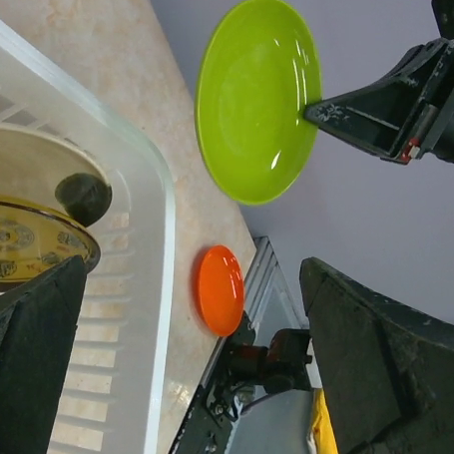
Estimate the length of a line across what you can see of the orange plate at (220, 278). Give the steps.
Actual size ≈ 14.9 cm
Opposite edges: (220, 245), (220, 335)
Size in the image = 335 - 245 = 90 px
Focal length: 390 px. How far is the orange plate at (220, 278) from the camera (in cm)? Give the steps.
Depth = focal length × actual size / size in the image = 390 × 14.9 / 90 = 64.6 cm
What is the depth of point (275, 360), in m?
0.577
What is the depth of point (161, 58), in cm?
63.5
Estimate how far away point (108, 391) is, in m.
0.319
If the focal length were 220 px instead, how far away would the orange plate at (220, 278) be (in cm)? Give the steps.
Depth = focal length × actual size / size in the image = 220 × 14.9 / 90 = 36.4 cm
